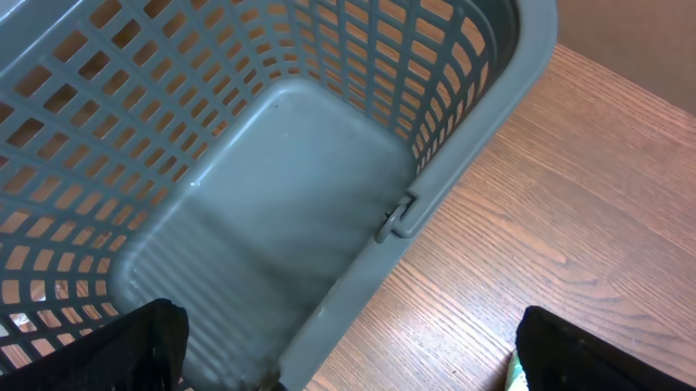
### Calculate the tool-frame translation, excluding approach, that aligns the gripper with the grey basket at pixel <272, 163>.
left by 9.6 centimeters, then down by 8.5 centimeters

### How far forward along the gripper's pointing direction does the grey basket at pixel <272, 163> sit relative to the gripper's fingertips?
34.4 centimeters

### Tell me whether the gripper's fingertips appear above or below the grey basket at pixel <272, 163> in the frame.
below

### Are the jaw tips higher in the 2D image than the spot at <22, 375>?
yes

